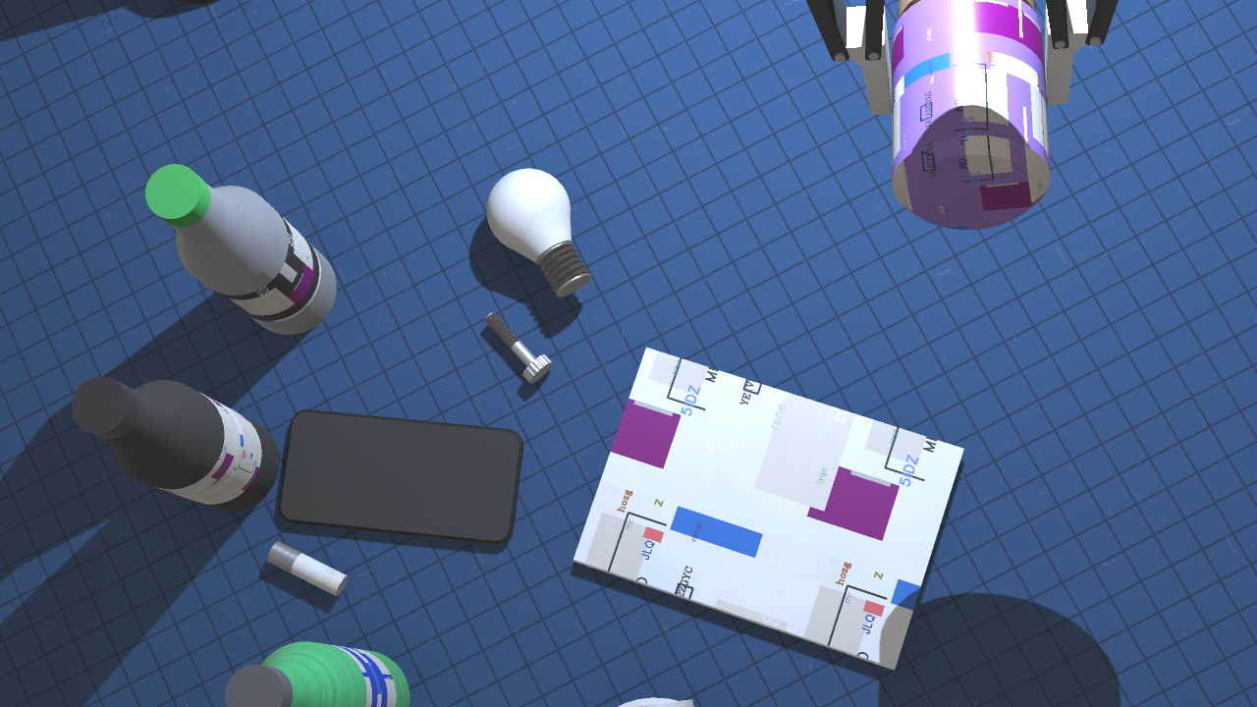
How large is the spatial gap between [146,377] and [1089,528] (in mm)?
603

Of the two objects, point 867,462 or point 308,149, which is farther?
point 308,149

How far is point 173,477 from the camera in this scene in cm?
104.9

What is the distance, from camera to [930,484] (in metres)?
1.141

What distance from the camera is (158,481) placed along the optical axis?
1.050 m

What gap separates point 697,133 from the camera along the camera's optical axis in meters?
1.207

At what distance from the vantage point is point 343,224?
3.994 ft

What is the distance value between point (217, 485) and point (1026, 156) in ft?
1.732

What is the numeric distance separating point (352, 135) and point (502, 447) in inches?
9.20

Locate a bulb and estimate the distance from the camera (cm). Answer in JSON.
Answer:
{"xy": [537, 226], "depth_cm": 115.6}

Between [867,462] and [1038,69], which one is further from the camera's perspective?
[867,462]

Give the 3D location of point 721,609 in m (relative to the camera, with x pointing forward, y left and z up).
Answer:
(1.138, -0.056, -0.155)

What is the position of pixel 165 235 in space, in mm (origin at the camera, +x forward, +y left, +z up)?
(1228, 304, 78)

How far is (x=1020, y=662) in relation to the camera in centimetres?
112.5

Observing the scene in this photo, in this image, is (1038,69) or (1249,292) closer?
(1038,69)

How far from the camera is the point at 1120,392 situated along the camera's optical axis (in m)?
1.150

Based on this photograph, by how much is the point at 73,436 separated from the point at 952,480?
0.560m

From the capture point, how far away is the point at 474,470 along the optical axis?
3.838 ft

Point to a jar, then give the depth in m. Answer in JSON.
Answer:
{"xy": [968, 111], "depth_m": 0.827}
